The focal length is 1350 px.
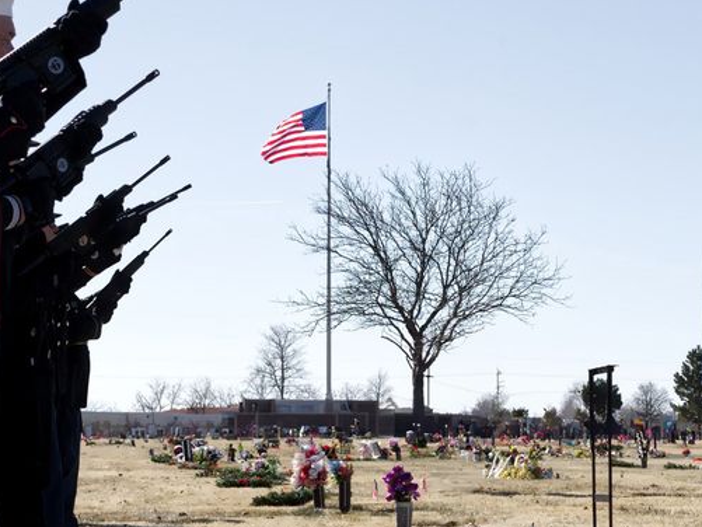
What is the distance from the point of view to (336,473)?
653 inches

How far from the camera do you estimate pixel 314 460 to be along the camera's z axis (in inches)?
657

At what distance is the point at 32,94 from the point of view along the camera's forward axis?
466 centimetres

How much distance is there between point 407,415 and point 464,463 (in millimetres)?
40002

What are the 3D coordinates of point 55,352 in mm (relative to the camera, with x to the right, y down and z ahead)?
(-1939, 590, 8912)

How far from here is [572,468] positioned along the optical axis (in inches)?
1257

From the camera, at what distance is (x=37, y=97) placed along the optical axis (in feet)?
15.3

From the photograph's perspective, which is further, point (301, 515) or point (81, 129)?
point (301, 515)

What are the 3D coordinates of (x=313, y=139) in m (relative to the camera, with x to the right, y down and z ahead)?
(-0.94, -3.11, 34.43)

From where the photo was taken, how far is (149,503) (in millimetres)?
18382

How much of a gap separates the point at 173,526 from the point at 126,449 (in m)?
39.8

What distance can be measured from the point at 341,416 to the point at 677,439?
1915 centimetres

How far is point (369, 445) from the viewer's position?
41.3 meters

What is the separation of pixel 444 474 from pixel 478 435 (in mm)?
37905

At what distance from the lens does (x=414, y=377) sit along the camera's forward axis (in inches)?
2300

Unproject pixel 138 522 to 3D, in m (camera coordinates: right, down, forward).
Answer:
(-2.32, 2.83, 14.65)

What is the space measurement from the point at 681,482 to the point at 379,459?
13.9 meters

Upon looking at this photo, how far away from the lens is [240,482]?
76.0ft

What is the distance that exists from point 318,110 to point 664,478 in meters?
16.7
